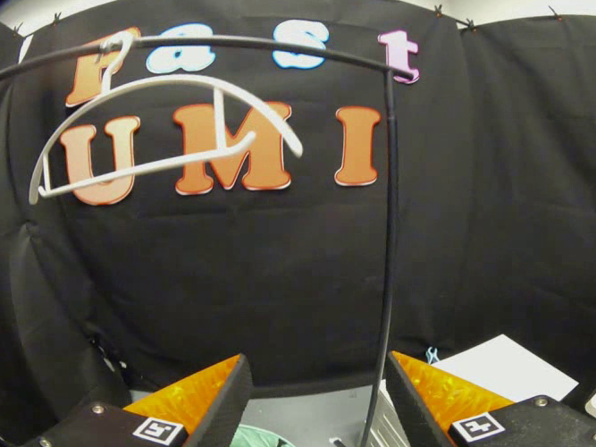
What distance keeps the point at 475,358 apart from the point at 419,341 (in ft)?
2.19

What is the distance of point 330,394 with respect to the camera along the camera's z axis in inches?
44.76

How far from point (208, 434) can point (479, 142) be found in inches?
54.68

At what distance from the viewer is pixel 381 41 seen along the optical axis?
2.821ft

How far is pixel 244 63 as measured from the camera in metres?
0.80

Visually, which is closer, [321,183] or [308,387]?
[321,183]

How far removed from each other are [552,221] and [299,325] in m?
1.11

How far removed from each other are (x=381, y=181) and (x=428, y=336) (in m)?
0.95

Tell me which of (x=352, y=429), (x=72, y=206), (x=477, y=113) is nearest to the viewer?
(x=72, y=206)

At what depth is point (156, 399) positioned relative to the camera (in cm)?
8.6

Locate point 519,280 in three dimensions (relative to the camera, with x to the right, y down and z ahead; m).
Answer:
(0.922, 0.262, 0.893)

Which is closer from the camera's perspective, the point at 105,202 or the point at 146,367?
the point at 105,202

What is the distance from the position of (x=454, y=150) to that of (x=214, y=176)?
954 millimetres

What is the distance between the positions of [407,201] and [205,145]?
30.45 inches

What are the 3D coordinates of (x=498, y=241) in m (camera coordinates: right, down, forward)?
(0.863, 0.083, 1.002)

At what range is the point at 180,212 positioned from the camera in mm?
875

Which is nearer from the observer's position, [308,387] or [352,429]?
[352,429]

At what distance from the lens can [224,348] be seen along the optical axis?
103.2cm

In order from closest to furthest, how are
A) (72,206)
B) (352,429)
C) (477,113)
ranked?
(72,206), (352,429), (477,113)

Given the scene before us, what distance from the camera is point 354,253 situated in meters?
1.03

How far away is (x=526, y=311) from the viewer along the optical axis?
83.8 cm

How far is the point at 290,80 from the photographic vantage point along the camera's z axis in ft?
2.76

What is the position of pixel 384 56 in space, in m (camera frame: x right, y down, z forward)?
(0.321, -0.734, 0.877)
